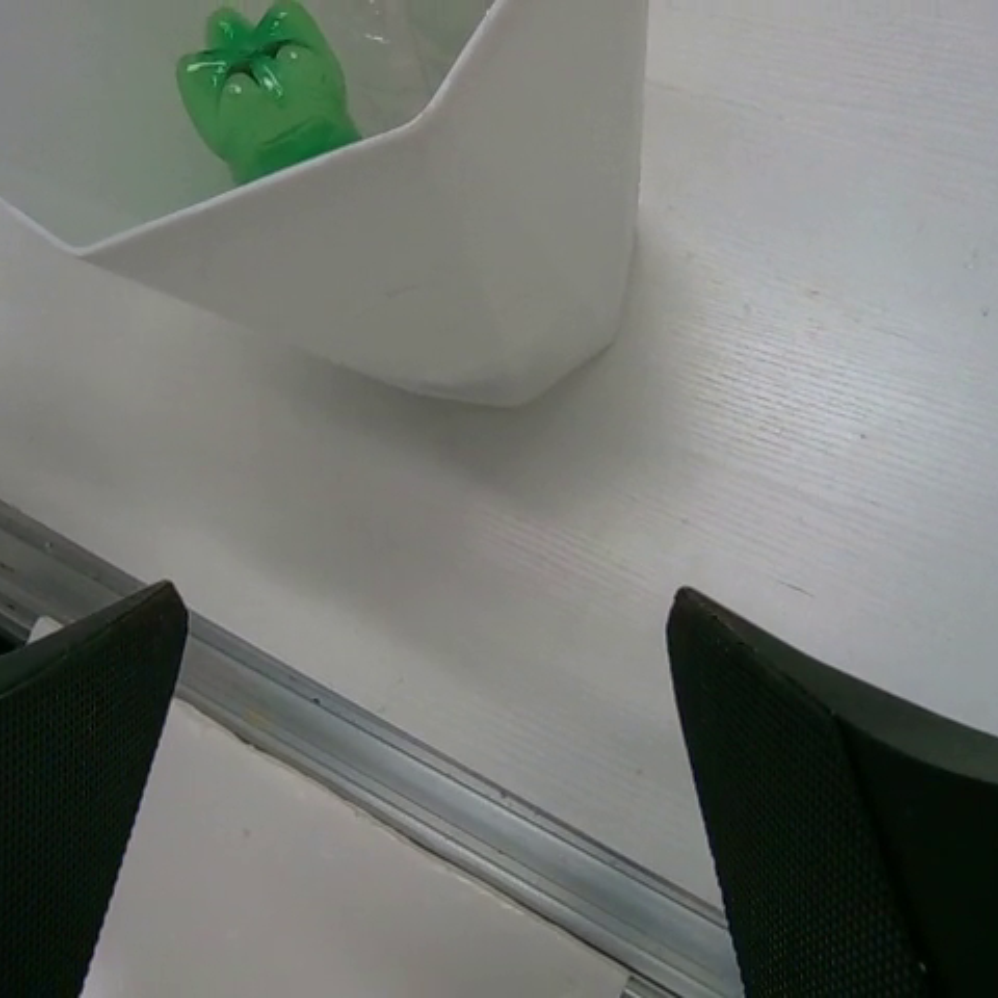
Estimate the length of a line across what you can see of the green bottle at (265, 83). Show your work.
Physical span ≈ 6.0 cm
Edges: (189, 112), (335, 57)
Apparent span = √((335 − 189)² + (112 − 57)²) = 156 px
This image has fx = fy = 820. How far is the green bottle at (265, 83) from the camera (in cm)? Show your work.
Distance from the camera = focal length × physical span ÷ apparent span = 820 × 6.0 ÷ 156 = 31.5 cm
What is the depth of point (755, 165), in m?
0.422
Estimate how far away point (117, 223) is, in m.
0.264
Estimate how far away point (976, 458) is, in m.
0.374
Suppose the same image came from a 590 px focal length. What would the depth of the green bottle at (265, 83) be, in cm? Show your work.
Distance from the camera = focal length × physical span ÷ apparent span = 590 × 6.0 ÷ 156 = 22.7 cm
